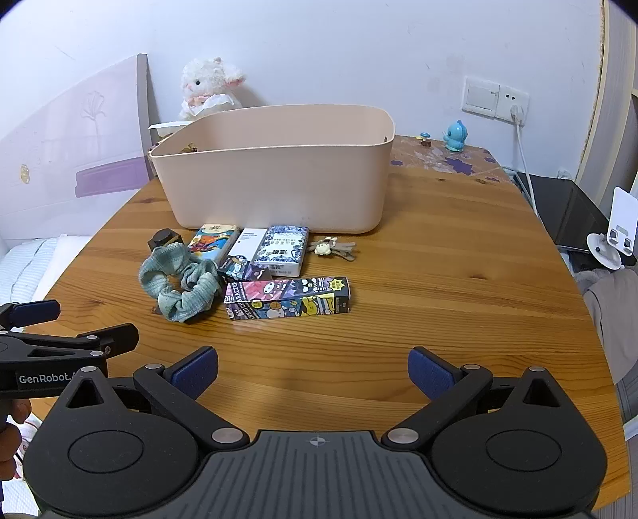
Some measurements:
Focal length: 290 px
As for the blue figurine @ <455, 136> and the dark brown block @ <164, 240>, the farther away is the blue figurine.
From the viewpoint of this photo, the pink storage bin @ <275, 188> is thirty-one centimetres away.
In camera coordinates, the cartoon tissue pack @ <213, 240> has a depth of thirty-three centimetres.
The camera depth at the small hair clip @ <333, 248> is thirty-two centimetres.
From where the picture was taken, the blue-patterned pack @ <281, 250> is about thirty-one centimetres away.
From where the picture was taken, the long cartoon box @ <287, 298> is about twenty-six centimetres away.
Seen from the camera, the point at <350, 259> lies at a depth of thirty-two centimetres.
The estimated distance from the pink storage bin @ <275, 188> to the blue figurine @ <455, 136> is forty-seven centimetres.
